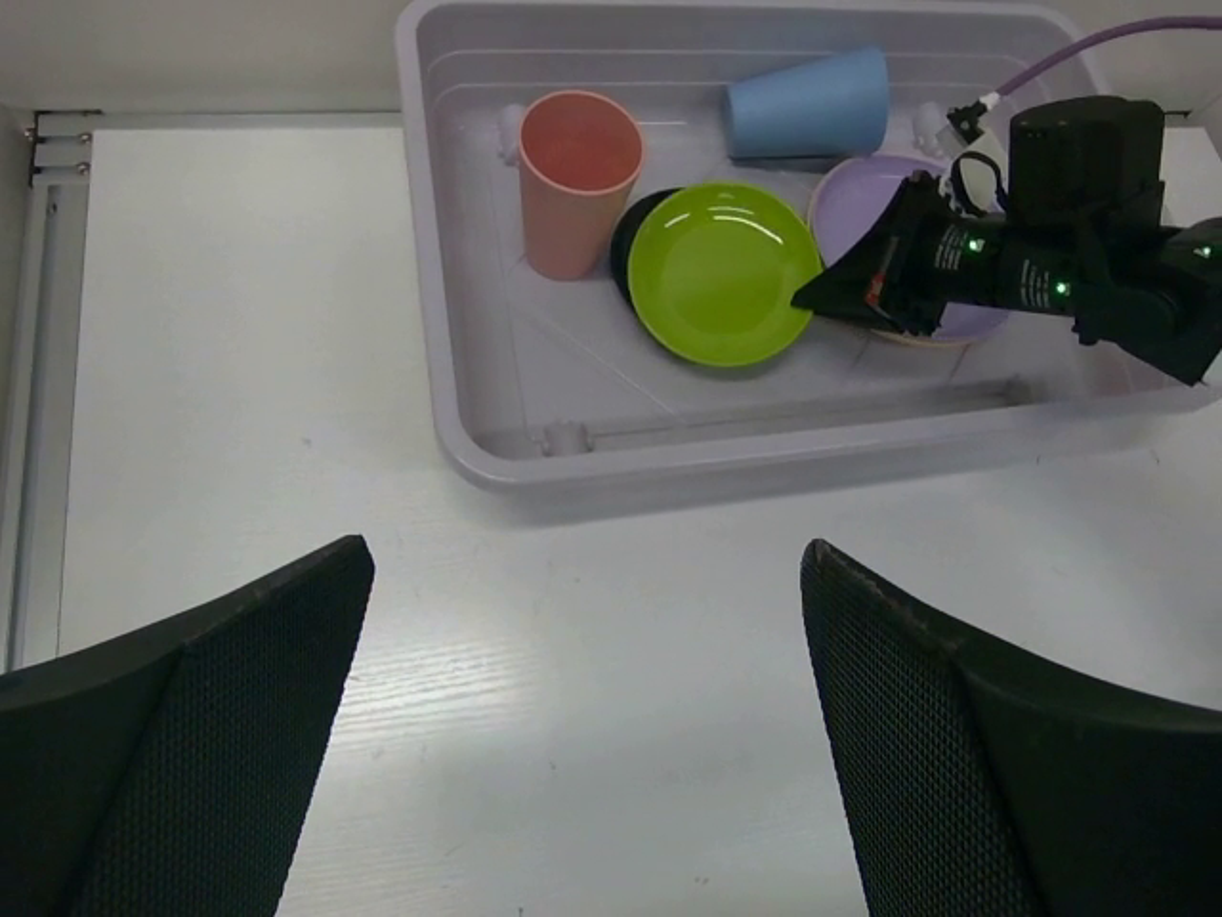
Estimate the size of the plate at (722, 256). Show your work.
Physical size ≈ 14.7 cm
Edge pixels: (629, 276), (814, 276)
Apparent size = 814 - 629 = 185 px
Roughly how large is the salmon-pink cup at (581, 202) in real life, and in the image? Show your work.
Physical size ≈ 13.4 cm
Edge pixels: (581, 92), (581, 276)
Apparent size = 276 - 92 = 184 px
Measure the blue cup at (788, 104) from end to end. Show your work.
Physical size ≈ 13.3 cm
Edge pixels: (729, 106), (889, 101)
Apparent size = sqrt((889 - 729)^2 + (106 - 101)^2) = 160 px
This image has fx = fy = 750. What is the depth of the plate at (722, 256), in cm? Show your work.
Distance = focal length * physical size / apparent size = 750 * 14.7 / 185 = 59.6 cm
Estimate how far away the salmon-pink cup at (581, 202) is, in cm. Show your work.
Distance = focal length * physical size / apparent size = 750 * 13.4 / 184 = 54.6 cm
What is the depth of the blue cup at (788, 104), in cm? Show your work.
Distance = focal length * physical size / apparent size = 750 * 13.3 / 160 = 62.3 cm
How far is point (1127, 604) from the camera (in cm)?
60.6
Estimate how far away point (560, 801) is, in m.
0.49
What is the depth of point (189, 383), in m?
0.54
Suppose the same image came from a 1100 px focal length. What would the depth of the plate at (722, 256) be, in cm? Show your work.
Distance = focal length * physical size / apparent size = 1100 * 14.7 / 185 = 87.4 cm
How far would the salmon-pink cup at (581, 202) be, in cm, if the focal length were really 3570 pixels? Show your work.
Distance = focal length * physical size / apparent size = 3570 * 13.4 / 184 = 260.0 cm
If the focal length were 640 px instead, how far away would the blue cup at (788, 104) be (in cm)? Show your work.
Distance = focal length * physical size / apparent size = 640 * 13.3 / 160 = 53.2 cm
